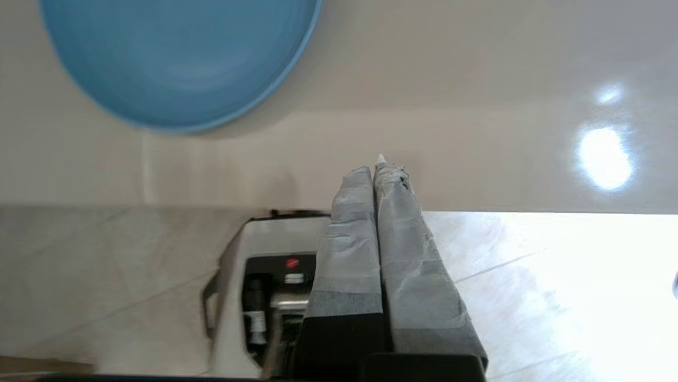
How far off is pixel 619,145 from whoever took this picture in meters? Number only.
0.197
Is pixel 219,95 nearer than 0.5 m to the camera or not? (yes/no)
Yes
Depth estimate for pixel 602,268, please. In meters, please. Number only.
1.033
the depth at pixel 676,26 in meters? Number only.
0.189
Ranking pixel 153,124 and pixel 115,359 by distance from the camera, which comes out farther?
pixel 115,359
